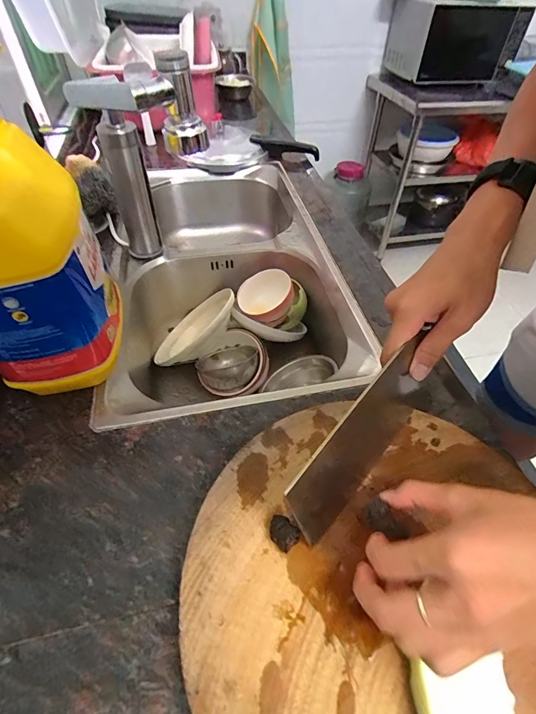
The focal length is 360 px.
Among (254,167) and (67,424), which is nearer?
(67,424)

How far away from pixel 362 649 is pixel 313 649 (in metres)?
0.036

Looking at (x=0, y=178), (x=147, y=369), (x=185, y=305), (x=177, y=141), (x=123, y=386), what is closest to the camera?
(x=0, y=178)

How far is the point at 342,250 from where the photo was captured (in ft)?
2.228

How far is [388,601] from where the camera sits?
0.772ft

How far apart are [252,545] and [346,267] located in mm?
482

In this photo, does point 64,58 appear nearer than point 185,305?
No

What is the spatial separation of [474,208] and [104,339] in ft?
1.367

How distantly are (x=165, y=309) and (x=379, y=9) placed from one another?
1961 millimetres

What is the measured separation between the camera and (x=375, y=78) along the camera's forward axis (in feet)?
6.180

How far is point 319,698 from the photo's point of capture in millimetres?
248

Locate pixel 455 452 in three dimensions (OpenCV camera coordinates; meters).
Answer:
(0.195, 0.099, 0.367)

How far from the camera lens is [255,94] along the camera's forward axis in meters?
1.462

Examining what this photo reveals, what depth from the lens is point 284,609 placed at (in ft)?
0.923

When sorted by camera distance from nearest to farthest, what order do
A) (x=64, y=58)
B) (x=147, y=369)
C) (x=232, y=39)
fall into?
(x=147, y=369)
(x=64, y=58)
(x=232, y=39)

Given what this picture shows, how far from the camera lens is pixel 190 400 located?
2.266 ft

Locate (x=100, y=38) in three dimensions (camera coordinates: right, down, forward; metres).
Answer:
(-0.682, -1.303, 1.497)

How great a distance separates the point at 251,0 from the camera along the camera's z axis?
1.672 m

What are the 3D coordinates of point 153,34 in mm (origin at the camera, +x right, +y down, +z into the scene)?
(-398, -1123, 1269)

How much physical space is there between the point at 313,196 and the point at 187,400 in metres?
0.542

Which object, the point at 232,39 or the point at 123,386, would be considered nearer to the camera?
the point at 123,386

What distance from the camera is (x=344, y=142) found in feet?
6.583

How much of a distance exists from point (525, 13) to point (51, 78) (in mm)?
1889
